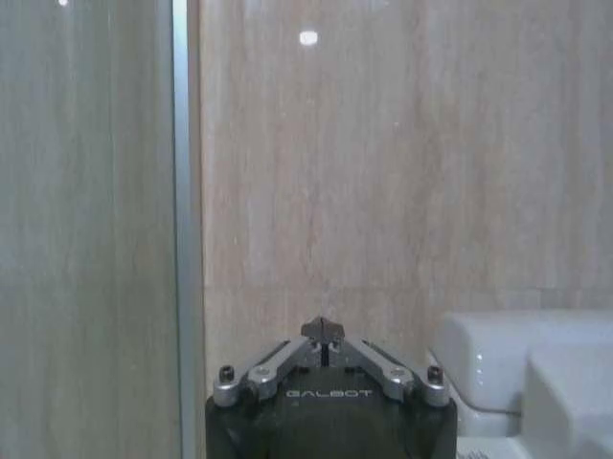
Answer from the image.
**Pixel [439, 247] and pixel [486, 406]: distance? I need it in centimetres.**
About 19.7 cm.

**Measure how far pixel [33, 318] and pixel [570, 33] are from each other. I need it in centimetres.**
About 89.4 cm.

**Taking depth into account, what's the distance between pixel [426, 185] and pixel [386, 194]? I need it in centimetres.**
About 6.2 cm.

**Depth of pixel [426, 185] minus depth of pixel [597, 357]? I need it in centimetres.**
About 20.5 cm.

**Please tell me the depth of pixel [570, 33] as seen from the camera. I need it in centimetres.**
About 46.2 cm.

